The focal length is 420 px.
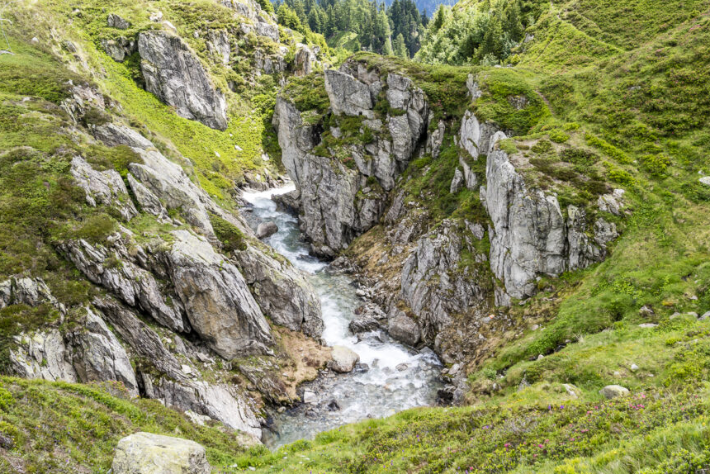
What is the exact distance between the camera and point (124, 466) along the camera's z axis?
13609 mm

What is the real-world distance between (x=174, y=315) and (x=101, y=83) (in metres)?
55.9

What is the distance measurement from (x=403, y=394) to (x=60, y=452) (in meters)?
23.8

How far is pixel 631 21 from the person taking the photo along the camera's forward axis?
166 feet

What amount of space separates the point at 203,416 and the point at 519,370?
62.7 feet

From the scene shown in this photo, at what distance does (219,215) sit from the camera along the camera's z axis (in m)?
42.0

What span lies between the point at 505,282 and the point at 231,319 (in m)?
21.6

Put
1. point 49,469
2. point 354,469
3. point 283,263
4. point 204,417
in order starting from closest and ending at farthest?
1. point 49,469
2. point 354,469
3. point 204,417
4. point 283,263

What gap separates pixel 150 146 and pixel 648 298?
147ft

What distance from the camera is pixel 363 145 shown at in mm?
54516

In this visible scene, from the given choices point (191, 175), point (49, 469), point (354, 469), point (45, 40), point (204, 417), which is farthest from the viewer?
point (45, 40)

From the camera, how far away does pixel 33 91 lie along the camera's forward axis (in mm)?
41262

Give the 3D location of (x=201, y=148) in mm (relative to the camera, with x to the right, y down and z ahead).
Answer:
(-28244, -16360, 74494)

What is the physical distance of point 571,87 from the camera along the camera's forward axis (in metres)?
43.7

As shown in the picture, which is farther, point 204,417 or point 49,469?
point 204,417

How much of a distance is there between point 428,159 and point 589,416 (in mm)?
42420

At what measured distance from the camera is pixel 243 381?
3100 centimetres

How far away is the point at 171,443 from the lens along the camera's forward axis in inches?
598

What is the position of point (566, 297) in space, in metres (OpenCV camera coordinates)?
(14.16, 4.02, 29.91)

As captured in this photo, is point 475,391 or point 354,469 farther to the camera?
point 475,391

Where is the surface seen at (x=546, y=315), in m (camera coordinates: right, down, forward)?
(12.91, 5.29, 30.07)

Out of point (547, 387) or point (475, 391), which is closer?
point (547, 387)

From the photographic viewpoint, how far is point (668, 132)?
34.6m
